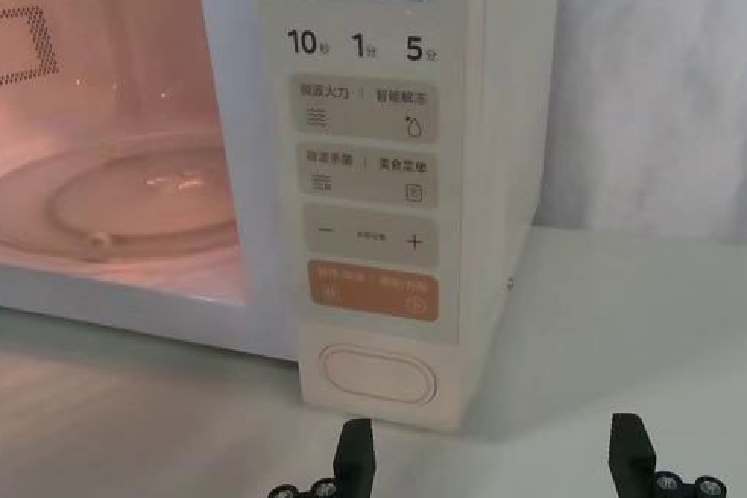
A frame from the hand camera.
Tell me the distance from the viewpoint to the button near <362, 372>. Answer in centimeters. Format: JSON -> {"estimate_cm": 27.8}
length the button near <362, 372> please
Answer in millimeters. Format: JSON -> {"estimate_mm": 55}
